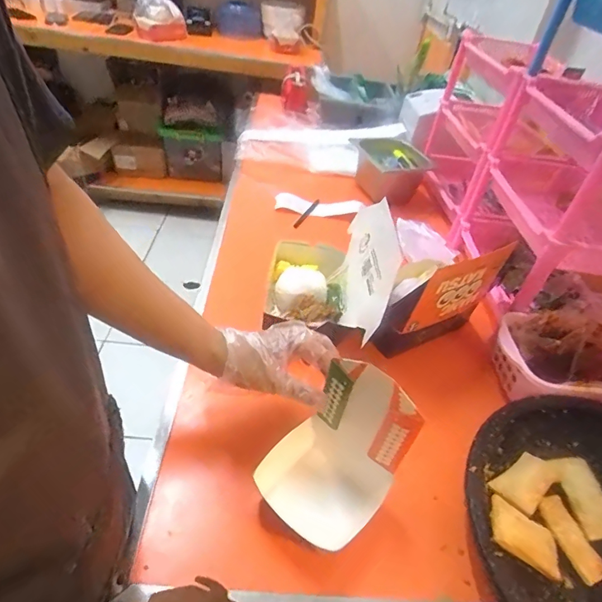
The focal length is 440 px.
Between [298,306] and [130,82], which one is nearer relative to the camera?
[298,306]

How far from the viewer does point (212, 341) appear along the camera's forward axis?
1.533ft

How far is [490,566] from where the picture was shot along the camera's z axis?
0.403 metres

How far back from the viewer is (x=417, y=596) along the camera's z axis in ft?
1.384

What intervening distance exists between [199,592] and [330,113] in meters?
1.279

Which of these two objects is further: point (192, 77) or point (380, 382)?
point (192, 77)

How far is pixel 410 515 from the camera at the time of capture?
0.493m

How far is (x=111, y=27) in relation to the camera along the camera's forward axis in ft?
6.346

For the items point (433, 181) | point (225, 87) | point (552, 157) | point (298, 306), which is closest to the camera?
point (298, 306)

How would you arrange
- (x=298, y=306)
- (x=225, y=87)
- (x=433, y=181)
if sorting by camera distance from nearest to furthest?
1. (x=298, y=306)
2. (x=433, y=181)
3. (x=225, y=87)

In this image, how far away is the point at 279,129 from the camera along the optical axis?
50.35 inches

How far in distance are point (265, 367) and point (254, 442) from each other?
0.128m

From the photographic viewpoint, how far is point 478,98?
46.68 inches

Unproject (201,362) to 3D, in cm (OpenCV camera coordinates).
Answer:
(-10.8, 6.7, 47.9)

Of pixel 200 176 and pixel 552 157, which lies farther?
pixel 200 176

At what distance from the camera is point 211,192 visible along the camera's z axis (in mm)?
2257

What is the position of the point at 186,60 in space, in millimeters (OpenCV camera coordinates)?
(-553, -1163, 2147)

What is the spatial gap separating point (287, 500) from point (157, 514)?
17.1 cm

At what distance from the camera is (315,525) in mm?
429

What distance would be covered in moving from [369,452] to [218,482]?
190mm

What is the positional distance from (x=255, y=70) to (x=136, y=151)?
764 mm

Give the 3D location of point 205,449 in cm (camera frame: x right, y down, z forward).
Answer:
(-11.8, 18.4, 54.4)

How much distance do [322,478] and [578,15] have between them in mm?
743
